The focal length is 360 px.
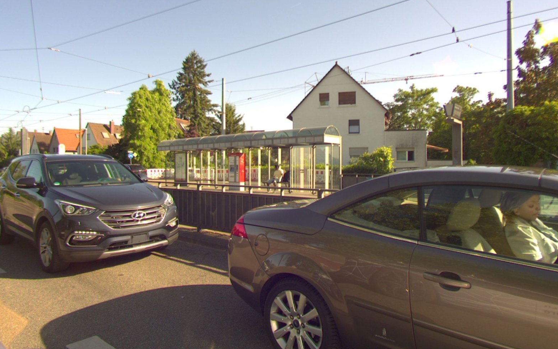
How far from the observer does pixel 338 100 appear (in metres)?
36.4

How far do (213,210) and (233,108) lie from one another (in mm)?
58666

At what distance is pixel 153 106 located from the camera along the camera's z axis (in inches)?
1797

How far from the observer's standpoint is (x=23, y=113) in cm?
2386

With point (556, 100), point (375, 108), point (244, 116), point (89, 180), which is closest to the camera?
point (89, 180)

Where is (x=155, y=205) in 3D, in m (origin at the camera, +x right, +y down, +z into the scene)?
(-1.86, 0.45, 5.36)

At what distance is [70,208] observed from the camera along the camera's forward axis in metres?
4.78

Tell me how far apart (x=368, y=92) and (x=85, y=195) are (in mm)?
33651

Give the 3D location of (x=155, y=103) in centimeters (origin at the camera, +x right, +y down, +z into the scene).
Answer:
(-1631, -903, 4618)

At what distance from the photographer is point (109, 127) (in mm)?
72655

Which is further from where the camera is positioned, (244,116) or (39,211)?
(244,116)

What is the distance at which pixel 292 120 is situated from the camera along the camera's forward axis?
37368mm

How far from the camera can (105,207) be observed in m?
4.78

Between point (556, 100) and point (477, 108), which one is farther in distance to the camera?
point (477, 108)

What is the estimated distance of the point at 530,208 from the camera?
267 centimetres

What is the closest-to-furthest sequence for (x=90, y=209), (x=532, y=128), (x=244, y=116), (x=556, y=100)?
(x=90, y=209), (x=532, y=128), (x=556, y=100), (x=244, y=116)

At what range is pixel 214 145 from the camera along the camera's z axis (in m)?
19.0

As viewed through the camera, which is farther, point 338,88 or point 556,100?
point 338,88

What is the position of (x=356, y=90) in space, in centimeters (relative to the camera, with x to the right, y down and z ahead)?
(778, -816, 3576)

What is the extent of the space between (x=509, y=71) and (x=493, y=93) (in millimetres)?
5263

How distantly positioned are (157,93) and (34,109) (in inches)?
1065

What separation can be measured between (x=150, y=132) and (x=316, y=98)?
21.3 meters

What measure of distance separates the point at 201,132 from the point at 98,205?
170 feet
